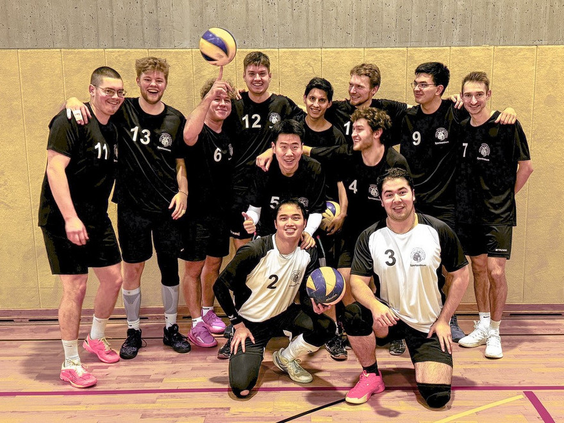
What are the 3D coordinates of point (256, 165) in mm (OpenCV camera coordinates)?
(-227, -400, 4551)

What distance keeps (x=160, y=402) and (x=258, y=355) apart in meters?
0.78

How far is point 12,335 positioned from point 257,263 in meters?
2.74

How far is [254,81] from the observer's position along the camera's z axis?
4516 millimetres

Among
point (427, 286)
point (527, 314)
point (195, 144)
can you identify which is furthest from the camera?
point (527, 314)

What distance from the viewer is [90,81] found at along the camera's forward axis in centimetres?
518

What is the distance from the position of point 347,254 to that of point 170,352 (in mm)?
1764

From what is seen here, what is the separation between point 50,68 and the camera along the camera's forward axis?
16.9ft

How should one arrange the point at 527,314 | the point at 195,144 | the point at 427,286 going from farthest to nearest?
the point at 527,314, the point at 195,144, the point at 427,286

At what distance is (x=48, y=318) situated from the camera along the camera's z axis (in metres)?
5.39

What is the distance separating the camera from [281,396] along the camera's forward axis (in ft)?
12.5

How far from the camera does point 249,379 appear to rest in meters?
3.78

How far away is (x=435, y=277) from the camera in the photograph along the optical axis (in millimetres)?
3736

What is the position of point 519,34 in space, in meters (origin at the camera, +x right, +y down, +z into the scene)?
(2.32, -1.73, 5.10)

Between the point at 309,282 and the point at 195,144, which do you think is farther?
the point at 195,144

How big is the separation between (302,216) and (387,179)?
0.67 meters

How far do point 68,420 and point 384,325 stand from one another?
2235 millimetres

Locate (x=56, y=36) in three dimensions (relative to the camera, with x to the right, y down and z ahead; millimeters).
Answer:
(-2217, -1714, 5109)

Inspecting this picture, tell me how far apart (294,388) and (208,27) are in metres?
3.45

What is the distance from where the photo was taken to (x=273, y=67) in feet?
17.0

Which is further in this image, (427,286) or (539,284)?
(539,284)

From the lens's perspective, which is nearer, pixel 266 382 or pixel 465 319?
pixel 266 382

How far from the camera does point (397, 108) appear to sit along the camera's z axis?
4.75 meters
